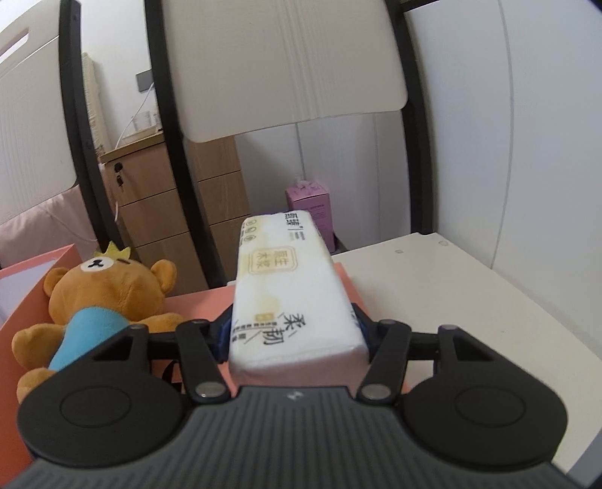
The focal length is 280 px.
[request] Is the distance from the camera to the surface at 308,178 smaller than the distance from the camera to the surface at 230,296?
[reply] No.
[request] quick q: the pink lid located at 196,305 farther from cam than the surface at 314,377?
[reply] Yes.
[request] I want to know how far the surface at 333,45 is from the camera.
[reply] Looks like 28.5 centimeters.
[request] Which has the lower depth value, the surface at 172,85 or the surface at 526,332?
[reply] The surface at 526,332 is in front.
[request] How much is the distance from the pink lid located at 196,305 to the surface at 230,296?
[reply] Around 3.7 centimeters.
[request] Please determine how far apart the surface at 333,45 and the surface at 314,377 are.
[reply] About 35.4 centimeters.
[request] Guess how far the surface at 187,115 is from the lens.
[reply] Close to 28.4 centimeters.
